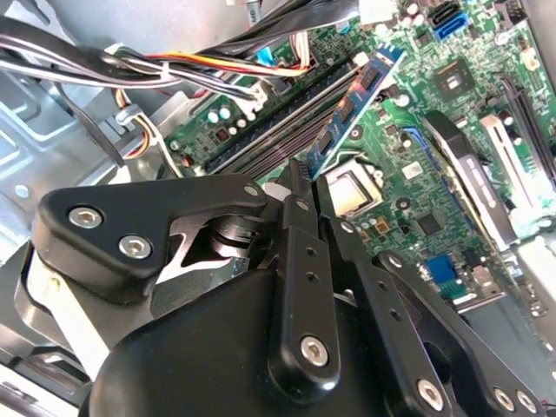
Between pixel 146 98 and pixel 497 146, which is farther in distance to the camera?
pixel 146 98

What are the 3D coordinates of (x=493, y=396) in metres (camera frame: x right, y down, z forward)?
(0.049, 0.044, 0.078)

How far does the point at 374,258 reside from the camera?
0.390 ft

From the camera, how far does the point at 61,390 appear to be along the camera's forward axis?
0.684ft

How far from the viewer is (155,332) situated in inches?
2.46

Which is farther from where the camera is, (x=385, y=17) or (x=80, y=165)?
(x=80, y=165)

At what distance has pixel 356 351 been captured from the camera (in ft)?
0.258

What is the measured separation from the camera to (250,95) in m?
0.216

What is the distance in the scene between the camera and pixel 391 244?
305 mm

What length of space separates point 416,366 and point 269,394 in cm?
3.3

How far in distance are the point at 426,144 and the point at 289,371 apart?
8.50 inches

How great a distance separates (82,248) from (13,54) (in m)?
0.150

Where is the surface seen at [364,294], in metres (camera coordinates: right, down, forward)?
(0.023, 0.023, 0.091)

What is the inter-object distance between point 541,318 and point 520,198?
0.086 m

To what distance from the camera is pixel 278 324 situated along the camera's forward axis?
0.232 ft

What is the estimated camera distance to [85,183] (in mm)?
187

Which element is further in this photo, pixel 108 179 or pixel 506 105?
pixel 506 105

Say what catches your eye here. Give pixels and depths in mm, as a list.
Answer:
- ram (358, 91): 158 mm
